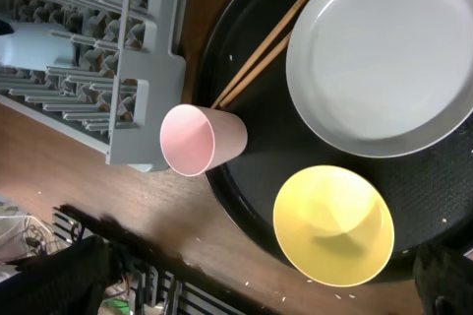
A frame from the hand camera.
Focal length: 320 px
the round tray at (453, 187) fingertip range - 27.1 cm
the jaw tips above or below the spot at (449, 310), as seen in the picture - above
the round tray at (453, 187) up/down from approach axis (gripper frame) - down: 9.5 cm
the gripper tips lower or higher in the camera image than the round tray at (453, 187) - lower
